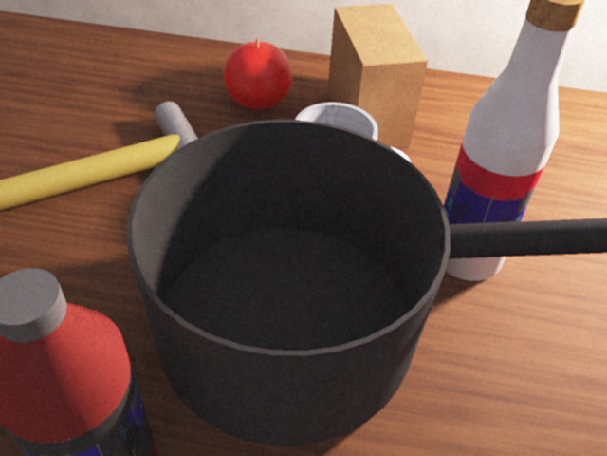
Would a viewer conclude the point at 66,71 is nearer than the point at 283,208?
No

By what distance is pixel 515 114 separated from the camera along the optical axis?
0.40m

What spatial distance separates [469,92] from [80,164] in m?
0.42

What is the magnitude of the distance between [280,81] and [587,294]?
34.3 cm

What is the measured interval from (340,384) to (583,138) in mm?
437

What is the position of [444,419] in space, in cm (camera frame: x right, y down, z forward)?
(9.6, 13.0, 42.1)

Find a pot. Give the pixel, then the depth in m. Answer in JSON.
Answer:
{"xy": [302, 273], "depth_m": 0.498}

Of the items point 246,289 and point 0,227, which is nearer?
point 246,289

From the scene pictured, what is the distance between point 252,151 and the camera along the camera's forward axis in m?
0.47

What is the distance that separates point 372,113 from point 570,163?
208 mm

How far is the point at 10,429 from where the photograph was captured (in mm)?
291

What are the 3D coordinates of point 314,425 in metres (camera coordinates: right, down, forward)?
(0.007, 0.123, 0.385)

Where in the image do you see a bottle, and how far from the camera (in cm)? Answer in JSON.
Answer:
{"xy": [511, 131], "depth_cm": 40.1}

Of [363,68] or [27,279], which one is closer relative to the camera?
[27,279]

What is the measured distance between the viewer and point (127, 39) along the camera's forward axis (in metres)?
0.74

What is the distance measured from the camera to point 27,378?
0.27m

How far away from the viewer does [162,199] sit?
0.43 m

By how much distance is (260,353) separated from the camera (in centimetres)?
31.9

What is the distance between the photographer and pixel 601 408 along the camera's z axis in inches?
17.00
